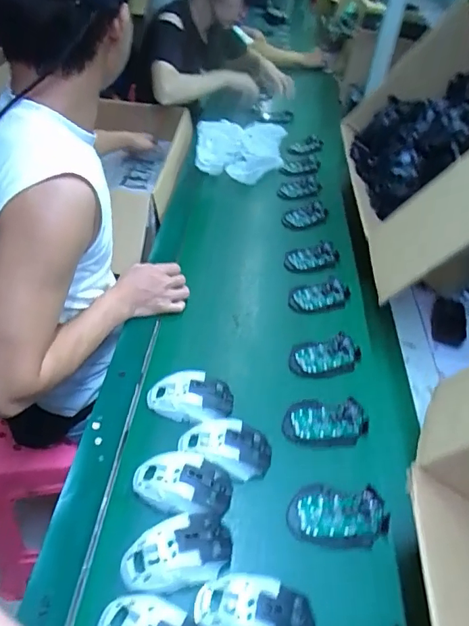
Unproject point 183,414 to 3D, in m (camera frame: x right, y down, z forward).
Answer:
(-0.069, 0.137, 0.642)

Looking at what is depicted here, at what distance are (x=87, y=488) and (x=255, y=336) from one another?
344 mm

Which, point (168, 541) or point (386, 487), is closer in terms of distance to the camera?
point (168, 541)

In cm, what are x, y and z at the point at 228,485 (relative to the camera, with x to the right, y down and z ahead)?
(-0.7, 20.6, 57.0)

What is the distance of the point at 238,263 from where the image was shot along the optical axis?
94.3cm

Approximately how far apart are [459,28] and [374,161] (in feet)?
1.039

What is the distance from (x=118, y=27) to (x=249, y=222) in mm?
578

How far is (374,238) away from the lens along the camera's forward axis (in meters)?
0.808

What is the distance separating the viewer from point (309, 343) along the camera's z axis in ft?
2.538

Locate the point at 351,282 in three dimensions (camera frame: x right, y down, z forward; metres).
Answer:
(0.215, -0.056, 0.874)

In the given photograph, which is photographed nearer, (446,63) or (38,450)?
(38,450)

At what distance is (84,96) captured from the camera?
77.8cm

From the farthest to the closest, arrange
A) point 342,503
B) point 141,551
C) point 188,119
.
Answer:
point 188,119 > point 342,503 > point 141,551

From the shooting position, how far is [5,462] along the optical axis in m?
0.897

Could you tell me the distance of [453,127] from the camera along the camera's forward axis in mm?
995

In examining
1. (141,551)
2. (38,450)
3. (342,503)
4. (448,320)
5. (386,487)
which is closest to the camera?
(141,551)

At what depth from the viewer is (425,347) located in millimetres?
798

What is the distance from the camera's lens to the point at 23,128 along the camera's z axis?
0.609 meters

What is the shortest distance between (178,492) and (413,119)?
0.879m

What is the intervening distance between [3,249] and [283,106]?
1321 millimetres

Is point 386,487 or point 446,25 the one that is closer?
point 386,487

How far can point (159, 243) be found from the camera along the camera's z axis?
1115 millimetres

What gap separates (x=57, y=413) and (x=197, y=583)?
17.76 inches
